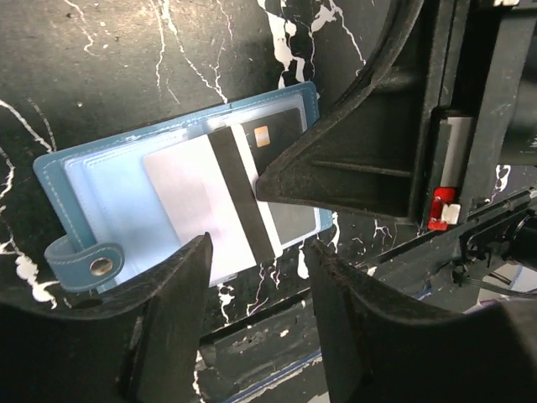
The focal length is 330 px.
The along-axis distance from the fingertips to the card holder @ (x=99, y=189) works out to 2.8 cm.
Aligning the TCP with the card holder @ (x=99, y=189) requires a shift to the left.
